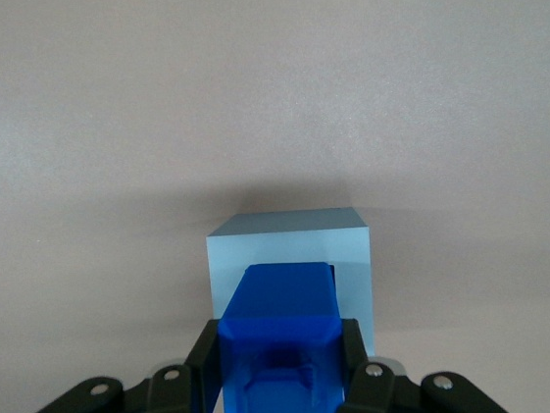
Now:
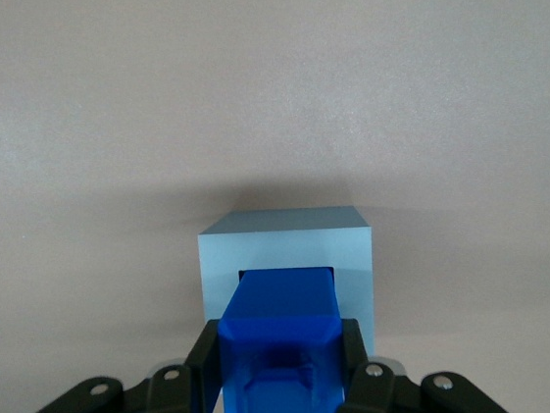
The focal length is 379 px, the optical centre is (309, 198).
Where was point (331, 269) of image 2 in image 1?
[332, 268]
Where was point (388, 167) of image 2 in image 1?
[385, 169]
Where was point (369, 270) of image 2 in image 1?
[367, 269]
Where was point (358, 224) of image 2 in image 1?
[357, 224]
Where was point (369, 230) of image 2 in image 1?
[367, 230]
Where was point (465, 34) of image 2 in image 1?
[457, 42]
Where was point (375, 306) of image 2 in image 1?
[375, 303]
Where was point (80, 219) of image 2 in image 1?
[92, 223]
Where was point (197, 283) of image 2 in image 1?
[204, 282]
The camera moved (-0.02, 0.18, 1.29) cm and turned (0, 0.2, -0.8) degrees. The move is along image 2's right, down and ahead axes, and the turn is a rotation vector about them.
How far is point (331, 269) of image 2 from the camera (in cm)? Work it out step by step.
Same point in image 1: (332, 268)
Lens distortion: small
Without the rotation = (332, 268) rotated by (0, -0.2, 0.8) degrees = (330, 268)
Parallax in x = 330 - 331 = -1 px, too small to triangulate
Depth by eye: about 20.1 cm
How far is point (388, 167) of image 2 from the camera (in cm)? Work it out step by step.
Same point in image 1: (385, 169)
Lens distortion: small
Without the rotation = (385, 169) rotated by (0, -0.2, 0.8) degrees = (384, 170)
Parallax in x = 384 - 388 = -4 px, too small to triangulate
Depth by eye: about 27.0 cm
